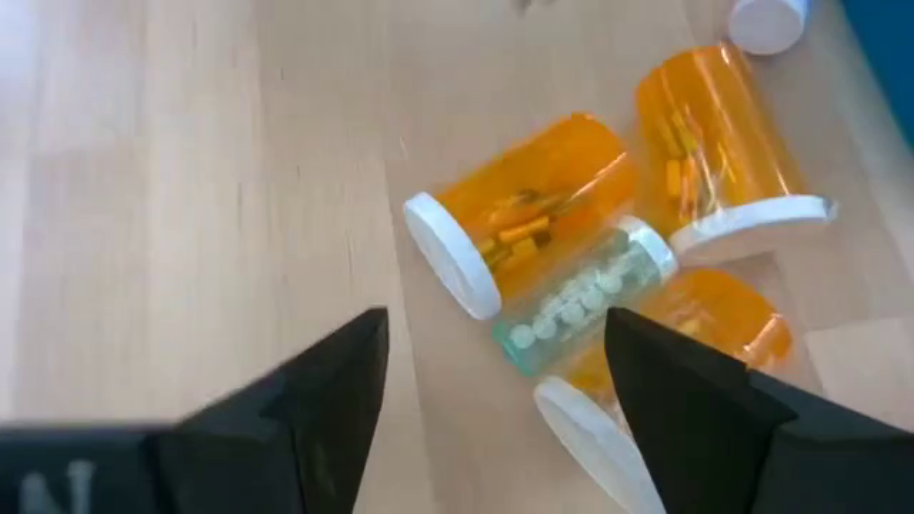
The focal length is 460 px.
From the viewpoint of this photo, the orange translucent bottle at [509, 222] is 147 millimetres away.
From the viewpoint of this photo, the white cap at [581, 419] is 138 millimetres away.
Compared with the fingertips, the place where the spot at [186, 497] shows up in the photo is lower.
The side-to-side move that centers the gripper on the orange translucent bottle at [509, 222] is 6 millimetres to the right.
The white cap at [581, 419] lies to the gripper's right.
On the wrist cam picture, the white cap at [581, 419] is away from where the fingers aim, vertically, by 39 millimetres down.
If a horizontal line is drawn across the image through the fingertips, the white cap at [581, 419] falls below it.
